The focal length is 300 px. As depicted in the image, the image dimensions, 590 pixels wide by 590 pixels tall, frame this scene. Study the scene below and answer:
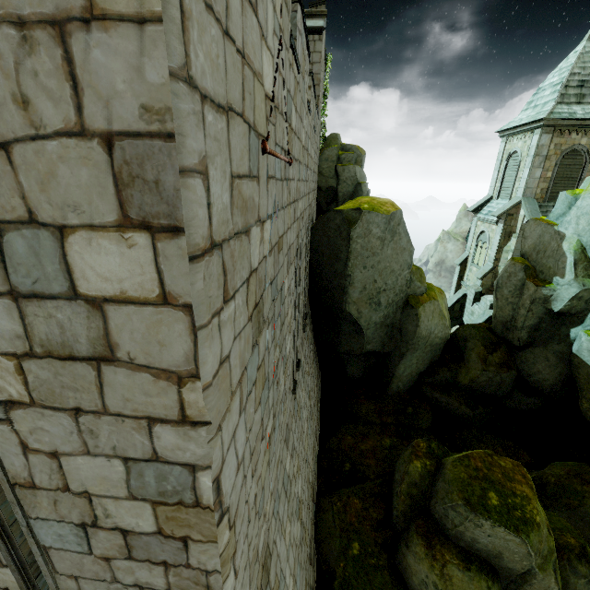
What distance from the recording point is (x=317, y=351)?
14.7 m

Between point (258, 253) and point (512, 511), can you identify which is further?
point (512, 511)

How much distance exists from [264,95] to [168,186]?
1.74m

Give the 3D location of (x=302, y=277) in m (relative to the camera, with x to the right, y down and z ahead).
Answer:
(0.23, -0.50, 8.73)

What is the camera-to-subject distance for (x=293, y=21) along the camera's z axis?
4316mm

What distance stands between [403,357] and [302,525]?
24.6 feet

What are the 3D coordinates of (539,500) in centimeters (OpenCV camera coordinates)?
(755, 633, 910)

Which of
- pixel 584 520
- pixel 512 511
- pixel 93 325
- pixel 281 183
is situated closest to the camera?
pixel 93 325

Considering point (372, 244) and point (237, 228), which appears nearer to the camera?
point (237, 228)

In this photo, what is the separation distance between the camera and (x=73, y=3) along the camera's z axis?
1014 mm

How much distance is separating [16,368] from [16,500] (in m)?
1.19

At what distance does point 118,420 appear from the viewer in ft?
5.64

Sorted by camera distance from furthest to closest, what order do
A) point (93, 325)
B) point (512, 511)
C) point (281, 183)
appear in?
point (512, 511), point (281, 183), point (93, 325)

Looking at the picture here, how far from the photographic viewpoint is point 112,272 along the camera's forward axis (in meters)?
1.38

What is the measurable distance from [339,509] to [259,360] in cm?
829

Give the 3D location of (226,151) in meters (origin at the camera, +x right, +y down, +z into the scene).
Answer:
(-0.38, -0.79, 1.63)

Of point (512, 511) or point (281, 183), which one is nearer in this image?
point (281, 183)

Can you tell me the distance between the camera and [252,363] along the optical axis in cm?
263

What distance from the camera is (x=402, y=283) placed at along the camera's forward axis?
11.6 metres

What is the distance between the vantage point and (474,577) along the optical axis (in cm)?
622

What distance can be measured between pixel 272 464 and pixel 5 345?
3.84m

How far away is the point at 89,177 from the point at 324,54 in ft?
56.2

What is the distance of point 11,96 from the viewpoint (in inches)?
45.2
